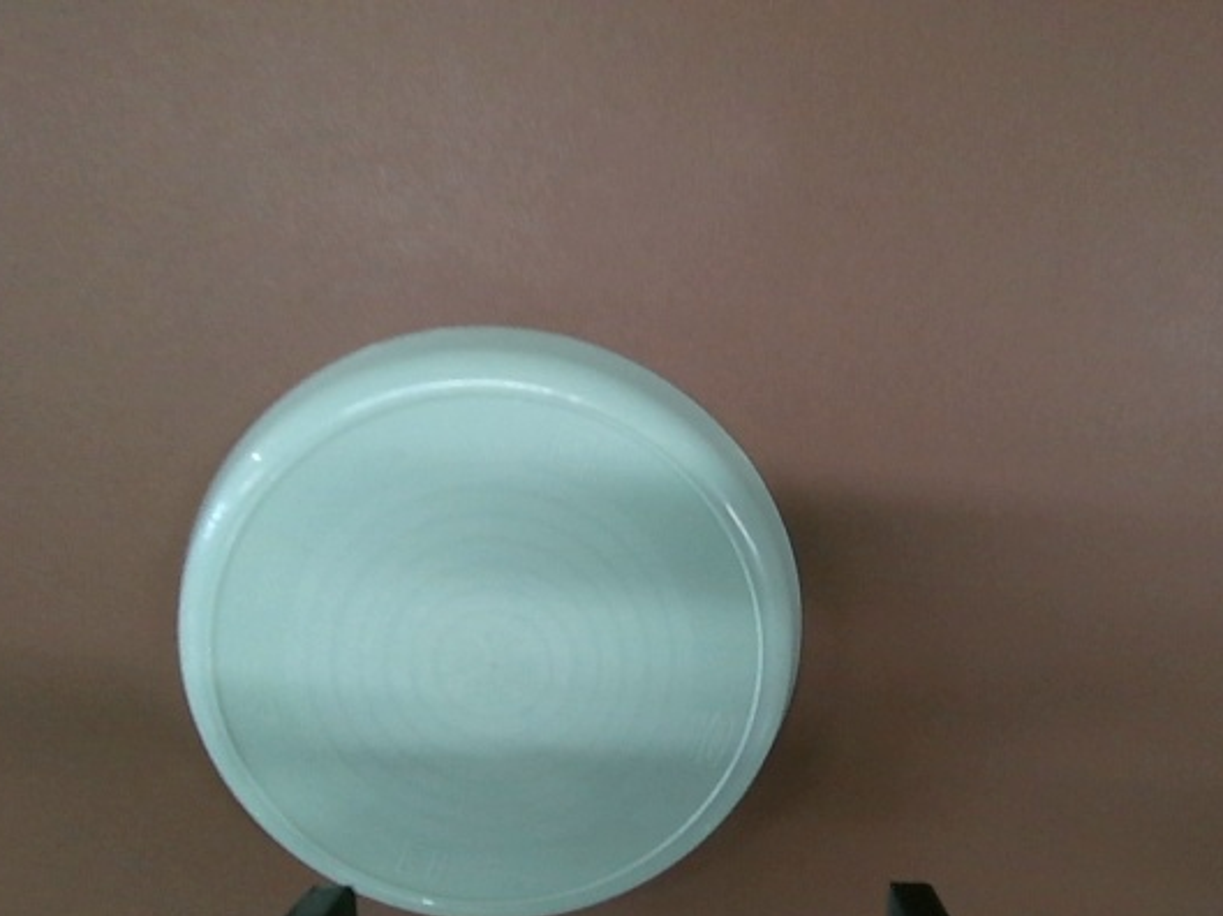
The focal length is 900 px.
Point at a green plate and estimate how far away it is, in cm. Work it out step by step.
Pixel: (491, 683)
Opposite edges: (179, 625), (801, 625)
Size in pixels = 801 - 179 = 622 px
Physical size ≈ 17.6 cm
Distance from the camera = focal length · physical size / size in pixels = 900 · 17.6 / 622 = 25.5 cm
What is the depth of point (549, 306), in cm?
24.9
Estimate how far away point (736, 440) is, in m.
0.264
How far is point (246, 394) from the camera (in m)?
0.247
